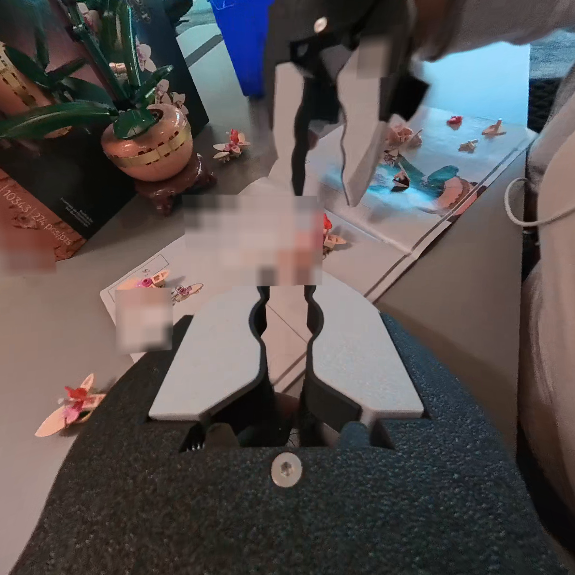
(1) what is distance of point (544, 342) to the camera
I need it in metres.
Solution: It's roughly 0.146 metres from the lens.
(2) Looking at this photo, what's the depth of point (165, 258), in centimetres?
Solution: It's roughly 24.4 centimetres from the lens.
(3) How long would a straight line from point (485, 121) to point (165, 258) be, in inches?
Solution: About 13.6 inches, straight-line.
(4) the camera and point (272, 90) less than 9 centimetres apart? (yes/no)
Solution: No
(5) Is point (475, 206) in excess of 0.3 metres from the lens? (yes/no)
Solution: No
